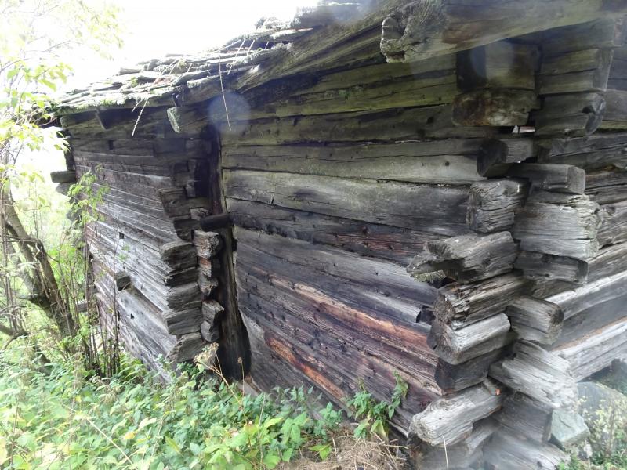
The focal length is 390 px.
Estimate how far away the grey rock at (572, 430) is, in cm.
204.1
